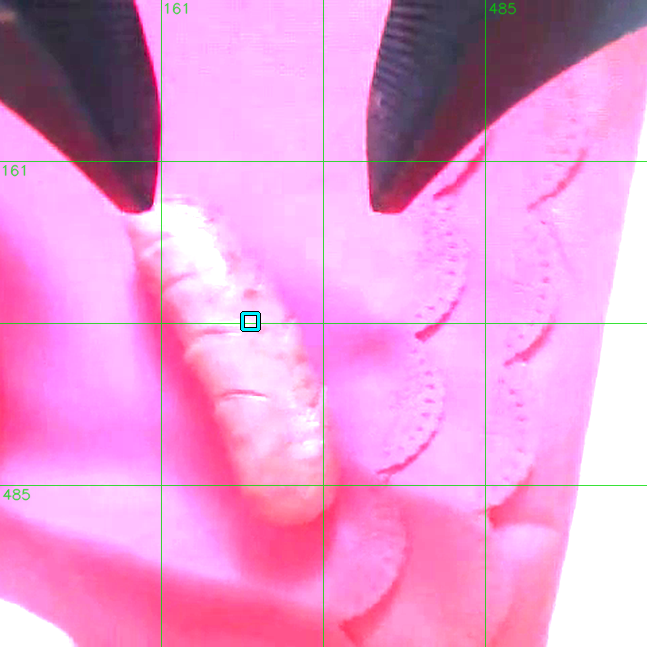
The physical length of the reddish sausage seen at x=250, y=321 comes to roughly 87 millimeters.
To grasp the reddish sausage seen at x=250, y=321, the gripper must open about 28 millimeters.
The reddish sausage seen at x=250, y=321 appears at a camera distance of 161 millimeters.
